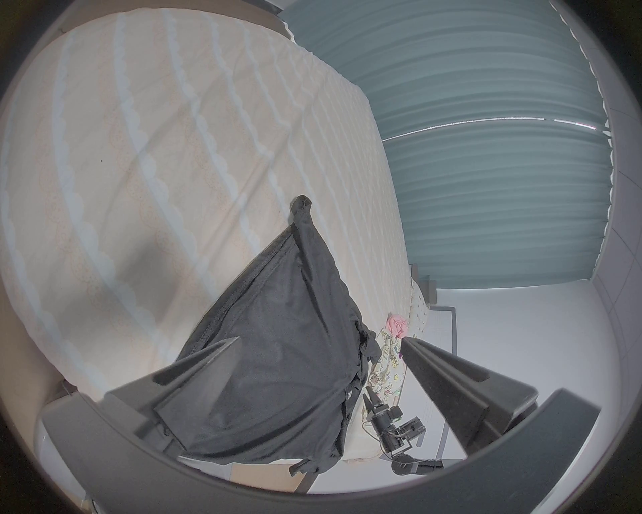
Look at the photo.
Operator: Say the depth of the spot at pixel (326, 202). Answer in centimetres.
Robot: 35.6 cm.
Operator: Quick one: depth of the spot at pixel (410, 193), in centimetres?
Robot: 139.8 cm.
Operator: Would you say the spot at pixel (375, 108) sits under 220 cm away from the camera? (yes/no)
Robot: Yes.
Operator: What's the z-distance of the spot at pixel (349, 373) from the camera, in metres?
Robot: 0.383 m.
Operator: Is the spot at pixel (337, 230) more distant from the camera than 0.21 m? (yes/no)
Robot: Yes.
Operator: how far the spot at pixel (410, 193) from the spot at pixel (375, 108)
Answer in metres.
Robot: 0.785 m.
